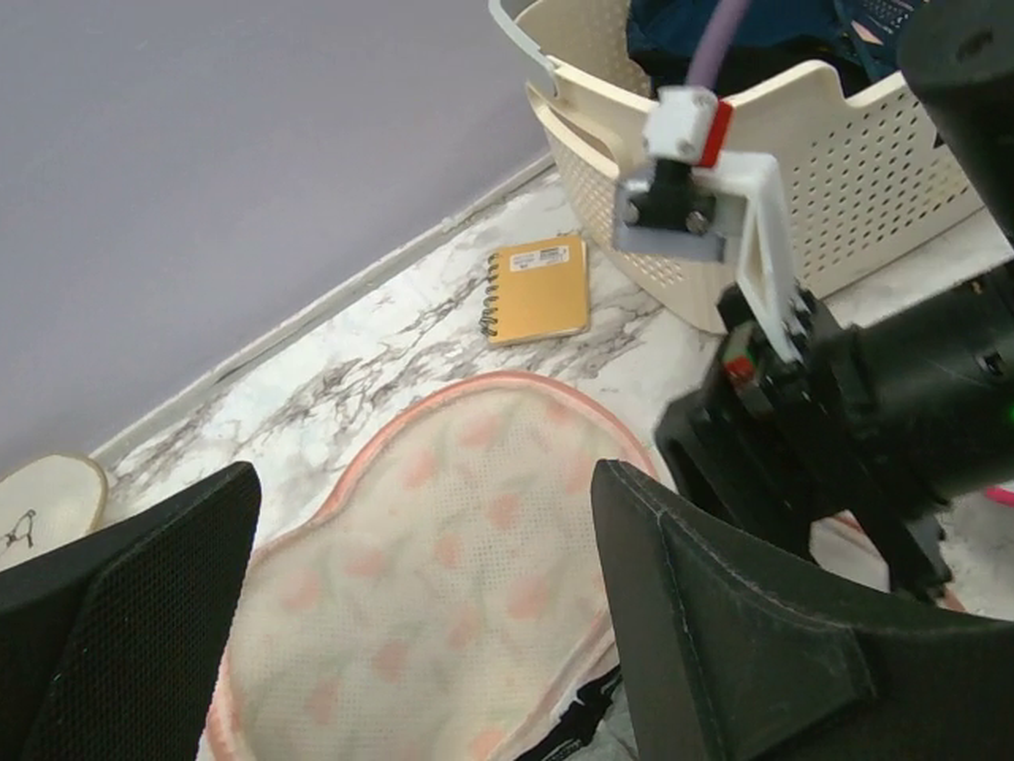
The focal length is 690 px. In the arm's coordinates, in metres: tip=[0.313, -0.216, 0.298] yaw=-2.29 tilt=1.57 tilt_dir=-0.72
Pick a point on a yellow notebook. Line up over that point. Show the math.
Yellow notebook: at (537, 300)
Going straight down, the gripper lands at: (626, 752)
Offset right in the image ≈ -0.017 m
Offset up in the image ≈ 0.327 m
Image right, in the arm's axes = (cos(yaw), sin(yaw)) = (cos(-2.29), sin(-2.29)) = (-0.659, -0.752)
Image up, in the arm's axes = (-sin(yaw), cos(yaw)) = (0.752, -0.659)
Move = offset right × image right + offset up × image up = -0.017 × (-0.659, -0.752) + 0.327 × (0.752, -0.659) = (0.257, -0.203) m
Target = tip + move = (0.313, -0.216) + (0.257, -0.203) = (0.570, -0.419) m
Length of the move = √(0.257² + (-0.203)²) = 0.328 m
Lined up before the move (within 0.02 m)? 0.328 ≥ 0.02, so no
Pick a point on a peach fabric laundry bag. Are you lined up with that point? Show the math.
Peach fabric laundry bag: at (420, 641)
Going straight down, the gripper lands at: (626, 752)
Offset right in the image ≈ -0.118 m
Offset up in the image ≈ 0.072 m
Image right, in the arm's axes = (cos(yaw), sin(yaw)) = (cos(-2.29), sin(-2.29)) = (-0.659, -0.752)
Image up, in the arm's axes = (-sin(yaw), cos(yaw)) = (0.752, -0.659)
Move = offset right × image right + offset up × image up = -0.118 × (-0.659, -0.752) + 0.072 × (0.752, -0.659) = (0.132, 0.041) m
Target = tip + move = (0.313, -0.216) + (0.132, 0.041) = (0.445, -0.175) m
Length of the move = √(0.132² + 0.041²) = 0.138 m
Lined up (within 0.02 m)? 0.138 ≥ 0.02, so no
